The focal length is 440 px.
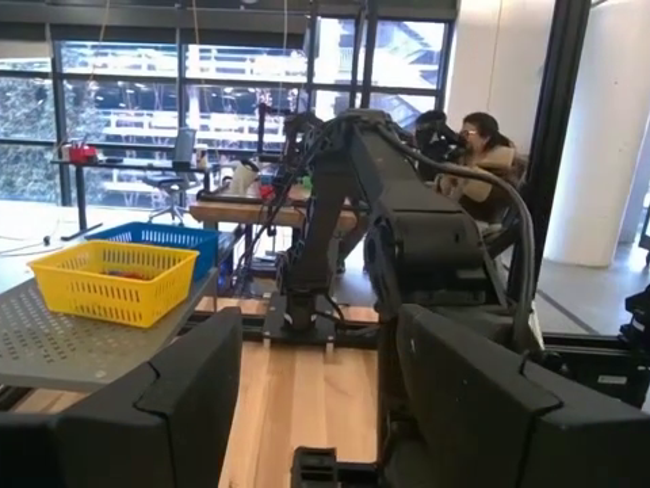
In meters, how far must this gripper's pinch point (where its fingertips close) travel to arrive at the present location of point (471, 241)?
0.21

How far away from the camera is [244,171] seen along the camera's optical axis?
2.23m

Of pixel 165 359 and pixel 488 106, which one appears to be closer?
pixel 165 359

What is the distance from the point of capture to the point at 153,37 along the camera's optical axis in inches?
160.33

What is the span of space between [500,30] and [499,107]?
65.7 cm

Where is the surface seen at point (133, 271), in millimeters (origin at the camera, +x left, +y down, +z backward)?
(239, 35, -526)

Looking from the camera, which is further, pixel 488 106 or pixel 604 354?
pixel 488 106

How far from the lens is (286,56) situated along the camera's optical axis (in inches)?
162.97

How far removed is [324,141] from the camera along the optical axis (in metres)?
0.49

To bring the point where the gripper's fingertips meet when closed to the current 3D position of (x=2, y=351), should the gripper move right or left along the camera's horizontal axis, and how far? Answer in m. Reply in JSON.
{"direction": "left", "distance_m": 0.291}

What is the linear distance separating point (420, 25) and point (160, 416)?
4673 millimetres

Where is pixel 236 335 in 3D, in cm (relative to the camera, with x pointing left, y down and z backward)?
(1.9, 1.9, -9.0)

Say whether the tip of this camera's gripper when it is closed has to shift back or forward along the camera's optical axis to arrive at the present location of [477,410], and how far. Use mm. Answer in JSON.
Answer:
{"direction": "back", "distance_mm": 36}

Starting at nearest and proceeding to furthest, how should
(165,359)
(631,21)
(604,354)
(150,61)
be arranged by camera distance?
1. (165,359)
2. (604,354)
3. (631,21)
4. (150,61)

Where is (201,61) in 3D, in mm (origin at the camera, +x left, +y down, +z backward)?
(1196, -1751, -4125)

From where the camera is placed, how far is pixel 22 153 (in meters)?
4.17

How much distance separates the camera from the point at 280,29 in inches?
161.71

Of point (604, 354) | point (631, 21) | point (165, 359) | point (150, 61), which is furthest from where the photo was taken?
point (150, 61)

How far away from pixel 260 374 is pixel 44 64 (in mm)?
4736

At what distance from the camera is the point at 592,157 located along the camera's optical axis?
392.6cm

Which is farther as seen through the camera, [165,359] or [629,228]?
[629,228]

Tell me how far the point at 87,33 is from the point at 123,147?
112.2cm

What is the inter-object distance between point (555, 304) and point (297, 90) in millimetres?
2861

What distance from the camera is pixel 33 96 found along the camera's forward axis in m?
4.09

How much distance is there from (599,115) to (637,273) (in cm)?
144.4

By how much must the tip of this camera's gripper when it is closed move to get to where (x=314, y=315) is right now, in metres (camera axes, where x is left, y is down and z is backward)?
(0.020, 0.105, -0.663)

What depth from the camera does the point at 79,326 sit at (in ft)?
1.40
